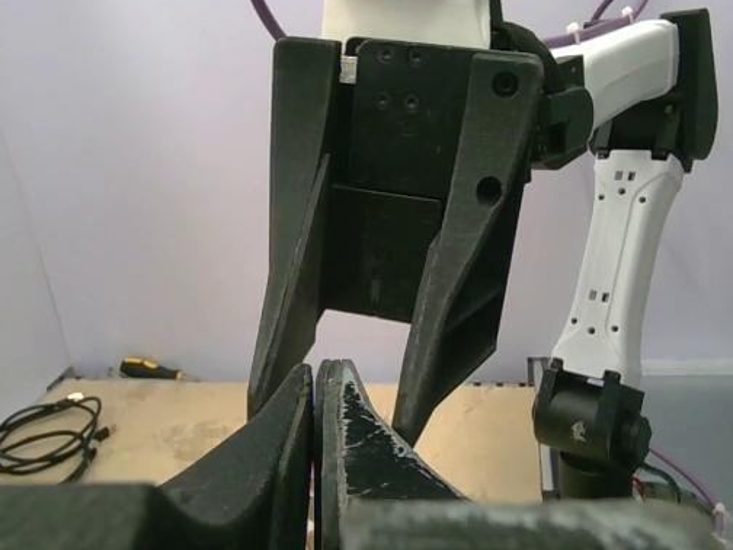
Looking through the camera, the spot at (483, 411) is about 77 cm away.
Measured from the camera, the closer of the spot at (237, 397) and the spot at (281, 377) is the spot at (281, 377).
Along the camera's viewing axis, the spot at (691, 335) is 80 cm out.
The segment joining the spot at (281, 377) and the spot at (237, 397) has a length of 71 cm.
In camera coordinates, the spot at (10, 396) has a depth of 90 cm.
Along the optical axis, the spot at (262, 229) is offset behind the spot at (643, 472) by 25 cm.
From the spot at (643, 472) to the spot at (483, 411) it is 20 cm.
